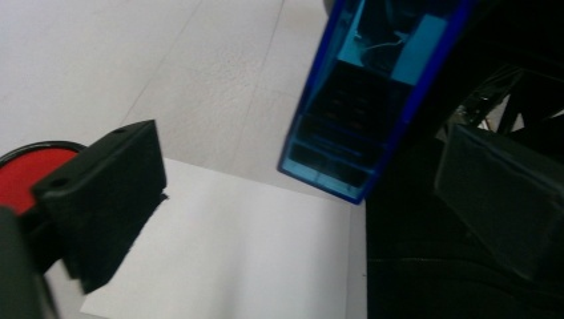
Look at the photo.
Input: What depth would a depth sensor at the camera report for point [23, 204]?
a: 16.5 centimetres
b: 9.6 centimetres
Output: a
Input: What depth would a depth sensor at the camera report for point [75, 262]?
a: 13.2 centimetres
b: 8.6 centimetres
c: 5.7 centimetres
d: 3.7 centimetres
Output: c
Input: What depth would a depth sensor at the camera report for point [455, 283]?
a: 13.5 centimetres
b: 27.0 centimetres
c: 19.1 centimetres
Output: c
